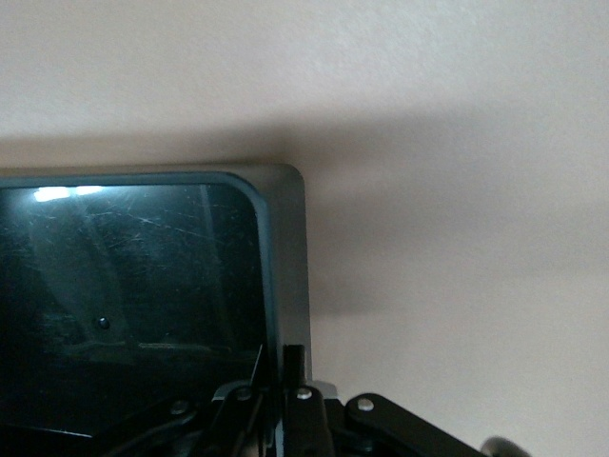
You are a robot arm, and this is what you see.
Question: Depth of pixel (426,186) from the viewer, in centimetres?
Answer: about 21 cm

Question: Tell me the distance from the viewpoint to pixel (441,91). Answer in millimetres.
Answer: about 188 mm

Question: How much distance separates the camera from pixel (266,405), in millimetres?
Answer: about 128 mm

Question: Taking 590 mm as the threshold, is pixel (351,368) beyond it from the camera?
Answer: no

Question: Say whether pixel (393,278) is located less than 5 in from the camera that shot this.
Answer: no

